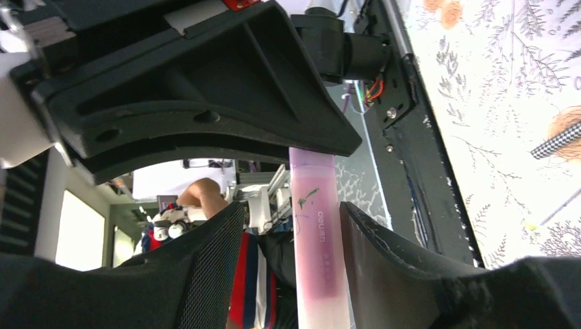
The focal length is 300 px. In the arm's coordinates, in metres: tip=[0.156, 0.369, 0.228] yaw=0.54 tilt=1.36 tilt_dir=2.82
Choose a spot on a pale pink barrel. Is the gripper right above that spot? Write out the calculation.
Pale pink barrel: pixel (316, 239)
Where the gripper would land: (579, 187)
Offset right in the image ≈ 0.016 m (measured parallel to the ground, though from here the point appears left of the landing spot)
Offset up in the image ≈ -0.013 m
Image right, in the arm's axes = (cos(yaw), sin(yaw)) = (cos(0.54), sin(0.54)) = (0.858, 0.514)
Image up, in the arm's axes = (-sin(yaw), cos(yaw)) = (-0.514, 0.858)
Move = offset right × image right + offset up × image up = 0.016 × (0.858, 0.514) + (-0.013) × (-0.514, 0.858) = (0.020, -0.003) m
Goal = tip + move = (0.156, 0.369) + (0.020, -0.003) = (0.176, 0.366) m
Distance to move = √(0.020² + (-0.003)²) = 0.02022 m
Lined up (within 0.02 m)? 0.02022 ≥ 0.02, so no
